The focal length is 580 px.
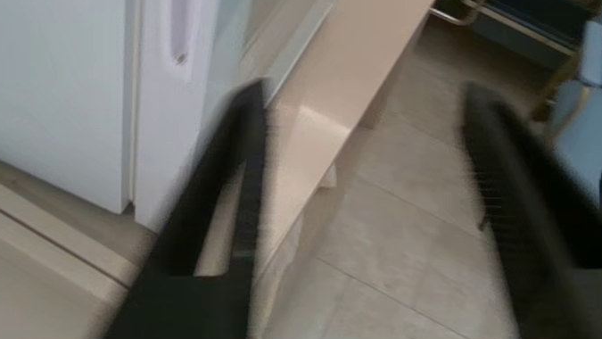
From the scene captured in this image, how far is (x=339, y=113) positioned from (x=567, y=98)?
1224 millimetres

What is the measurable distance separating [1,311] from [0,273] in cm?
2.8

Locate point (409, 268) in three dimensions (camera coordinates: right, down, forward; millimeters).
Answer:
(314, 276, 1670)

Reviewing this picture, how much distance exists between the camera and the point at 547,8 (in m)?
2.179

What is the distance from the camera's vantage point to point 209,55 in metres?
0.307

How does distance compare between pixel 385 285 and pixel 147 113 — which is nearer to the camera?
pixel 147 113

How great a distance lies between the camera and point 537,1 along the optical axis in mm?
2176

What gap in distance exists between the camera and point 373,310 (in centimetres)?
155.9

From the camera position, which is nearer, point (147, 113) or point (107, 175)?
point (147, 113)

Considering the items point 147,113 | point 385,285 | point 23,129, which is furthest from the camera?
point 385,285

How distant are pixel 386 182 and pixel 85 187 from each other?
1.483 m

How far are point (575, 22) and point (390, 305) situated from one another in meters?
1.367

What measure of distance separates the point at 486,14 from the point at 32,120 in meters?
2.127

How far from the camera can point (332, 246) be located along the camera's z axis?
1635 mm

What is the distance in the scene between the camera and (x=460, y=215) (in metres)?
1.845

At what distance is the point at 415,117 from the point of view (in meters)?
2.074

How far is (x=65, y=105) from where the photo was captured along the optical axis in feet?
1.206

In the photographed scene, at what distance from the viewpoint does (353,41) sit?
69.4cm

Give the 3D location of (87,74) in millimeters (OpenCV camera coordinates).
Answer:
(-125, -57, 342)

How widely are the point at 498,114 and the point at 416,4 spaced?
71.4cm

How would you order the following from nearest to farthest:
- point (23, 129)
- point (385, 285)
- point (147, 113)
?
point (147, 113) → point (23, 129) → point (385, 285)

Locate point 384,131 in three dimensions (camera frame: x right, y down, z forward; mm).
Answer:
(291, -133, 1970)
